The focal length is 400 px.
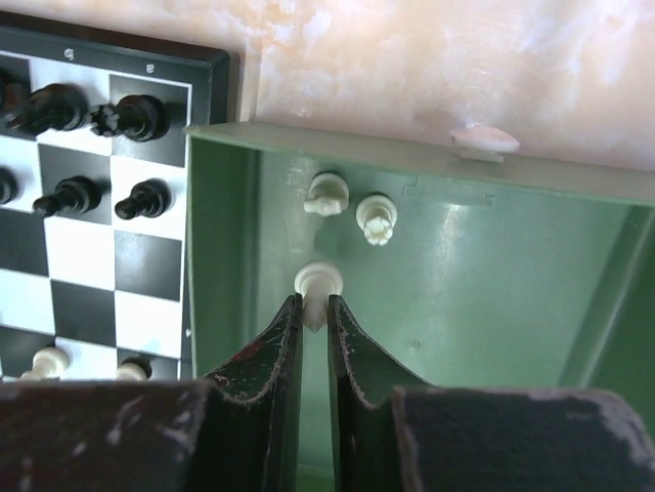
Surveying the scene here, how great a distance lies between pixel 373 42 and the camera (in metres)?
0.157

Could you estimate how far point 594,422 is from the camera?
3.2 centimetres

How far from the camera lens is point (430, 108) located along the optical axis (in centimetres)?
16.3

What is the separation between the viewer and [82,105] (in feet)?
0.509

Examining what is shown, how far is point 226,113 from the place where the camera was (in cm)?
16.4

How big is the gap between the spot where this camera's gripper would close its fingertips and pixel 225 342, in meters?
0.056

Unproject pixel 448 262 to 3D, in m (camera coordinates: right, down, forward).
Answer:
(0.056, 0.006, 0.185)

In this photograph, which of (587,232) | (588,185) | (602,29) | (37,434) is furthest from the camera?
(587,232)

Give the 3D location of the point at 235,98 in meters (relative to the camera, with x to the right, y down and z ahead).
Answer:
(-0.038, -0.063, 0.167)

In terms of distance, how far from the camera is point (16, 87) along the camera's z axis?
138 millimetres

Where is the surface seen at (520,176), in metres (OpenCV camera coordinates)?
(0.056, -0.021, 0.115)

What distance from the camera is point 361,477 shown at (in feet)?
0.181

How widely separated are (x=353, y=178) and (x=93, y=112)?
10.0 centimetres

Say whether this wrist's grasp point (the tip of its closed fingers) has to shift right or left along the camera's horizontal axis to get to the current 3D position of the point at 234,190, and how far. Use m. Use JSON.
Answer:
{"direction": "left", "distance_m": 0.034}

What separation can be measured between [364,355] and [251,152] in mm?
113

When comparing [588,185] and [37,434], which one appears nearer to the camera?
[37,434]

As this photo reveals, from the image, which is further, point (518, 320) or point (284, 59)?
point (518, 320)

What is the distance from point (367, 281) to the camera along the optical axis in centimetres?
19.1

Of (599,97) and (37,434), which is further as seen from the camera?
(599,97)

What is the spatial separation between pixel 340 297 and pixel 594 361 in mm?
141

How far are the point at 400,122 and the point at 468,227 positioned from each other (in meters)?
0.055

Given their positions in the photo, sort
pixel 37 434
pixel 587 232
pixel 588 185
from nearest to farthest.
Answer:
pixel 37 434 < pixel 588 185 < pixel 587 232

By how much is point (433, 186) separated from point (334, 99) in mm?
56

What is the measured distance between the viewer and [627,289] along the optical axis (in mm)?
178

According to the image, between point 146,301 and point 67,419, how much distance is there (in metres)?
0.169

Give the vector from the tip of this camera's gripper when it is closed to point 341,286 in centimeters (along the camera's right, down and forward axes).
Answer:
(0.9, -0.5, 1.6)

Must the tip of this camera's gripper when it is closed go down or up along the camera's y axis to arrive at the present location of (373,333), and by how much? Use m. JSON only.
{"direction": "down", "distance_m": 0.022}
